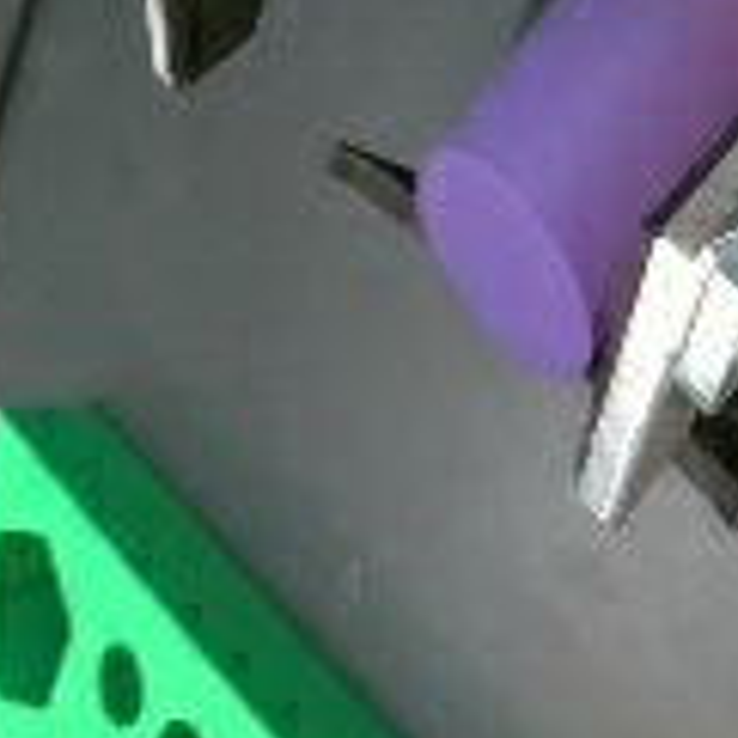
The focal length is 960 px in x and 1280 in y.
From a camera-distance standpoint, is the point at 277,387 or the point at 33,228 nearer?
the point at 277,387

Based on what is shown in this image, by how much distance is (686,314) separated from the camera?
10.7 cm

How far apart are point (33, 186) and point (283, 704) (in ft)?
0.702

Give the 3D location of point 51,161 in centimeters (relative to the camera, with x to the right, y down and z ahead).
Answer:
(-13.6, -6.7, 40.7)

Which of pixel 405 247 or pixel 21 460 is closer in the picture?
pixel 405 247

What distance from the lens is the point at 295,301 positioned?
34.4cm

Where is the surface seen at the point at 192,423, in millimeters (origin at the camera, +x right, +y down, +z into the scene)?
(-69, 16, 368)

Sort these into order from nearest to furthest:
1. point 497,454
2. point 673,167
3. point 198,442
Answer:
point 673,167, point 497,454, point 198,442

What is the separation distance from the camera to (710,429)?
24.0 centimetres

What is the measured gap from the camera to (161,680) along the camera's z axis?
31.1 centimetres

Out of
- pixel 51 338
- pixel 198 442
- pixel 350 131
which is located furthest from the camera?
pixel 51 338

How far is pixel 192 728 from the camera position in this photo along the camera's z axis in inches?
12.93

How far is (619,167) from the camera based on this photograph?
199mm

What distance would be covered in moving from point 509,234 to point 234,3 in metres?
0.074

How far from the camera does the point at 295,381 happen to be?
344 mm

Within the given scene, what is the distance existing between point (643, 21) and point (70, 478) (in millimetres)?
232

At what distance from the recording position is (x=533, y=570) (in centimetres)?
29.9

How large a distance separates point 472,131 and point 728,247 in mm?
109

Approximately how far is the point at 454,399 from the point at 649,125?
0.125 m

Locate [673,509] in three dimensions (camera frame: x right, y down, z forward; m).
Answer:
(0.088, 0.031, 0.279)

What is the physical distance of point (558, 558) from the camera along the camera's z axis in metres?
0.296

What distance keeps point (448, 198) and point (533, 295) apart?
2.5cm
